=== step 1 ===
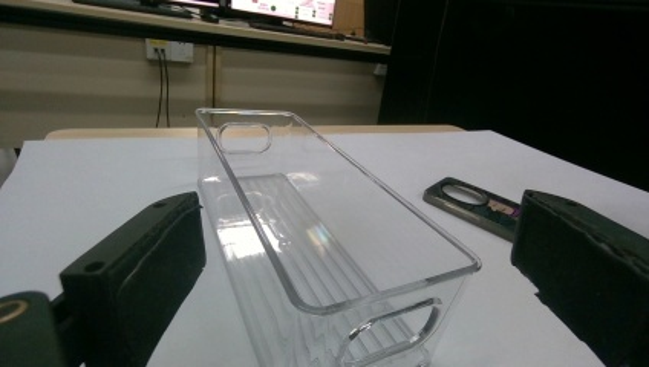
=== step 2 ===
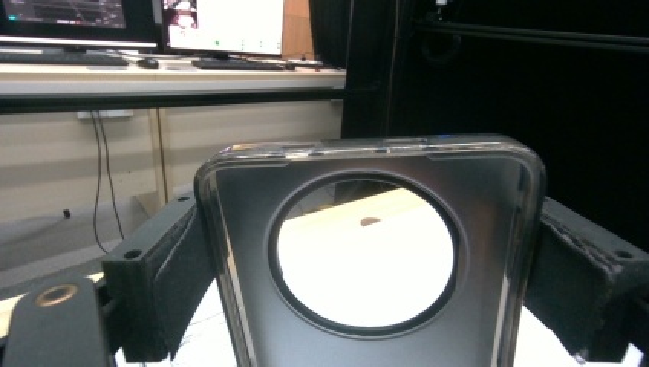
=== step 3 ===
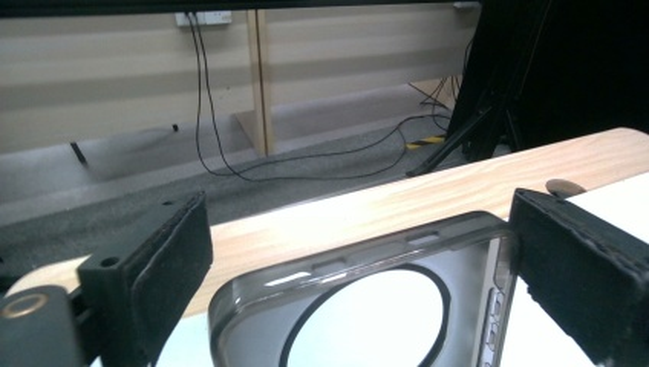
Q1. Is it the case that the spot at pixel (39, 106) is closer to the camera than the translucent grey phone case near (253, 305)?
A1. no

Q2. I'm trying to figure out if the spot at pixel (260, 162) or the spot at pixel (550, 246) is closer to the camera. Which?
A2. the spot at pixel (550, 246)

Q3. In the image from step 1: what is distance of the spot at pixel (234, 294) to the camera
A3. 217 mm

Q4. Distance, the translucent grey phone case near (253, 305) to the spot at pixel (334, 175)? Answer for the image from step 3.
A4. 1476 mm

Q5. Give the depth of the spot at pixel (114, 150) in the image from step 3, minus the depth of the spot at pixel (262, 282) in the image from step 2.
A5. 1519 mm

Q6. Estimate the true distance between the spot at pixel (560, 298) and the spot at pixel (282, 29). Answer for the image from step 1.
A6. 1879 mm

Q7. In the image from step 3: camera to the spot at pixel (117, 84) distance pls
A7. 1077 mm

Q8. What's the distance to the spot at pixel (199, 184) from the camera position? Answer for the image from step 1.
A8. 330 mm

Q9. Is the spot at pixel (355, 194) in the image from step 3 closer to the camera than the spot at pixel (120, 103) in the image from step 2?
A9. yes

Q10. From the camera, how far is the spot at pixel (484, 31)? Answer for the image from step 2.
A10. 1277 mm

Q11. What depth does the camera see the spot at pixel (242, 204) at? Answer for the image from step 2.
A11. 79 mm

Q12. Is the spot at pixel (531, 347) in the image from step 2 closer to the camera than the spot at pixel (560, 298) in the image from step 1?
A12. no

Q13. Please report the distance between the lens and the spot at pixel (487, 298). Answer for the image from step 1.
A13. 249 mm

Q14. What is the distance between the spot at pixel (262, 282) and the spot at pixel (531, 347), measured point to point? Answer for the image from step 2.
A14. 404 mm

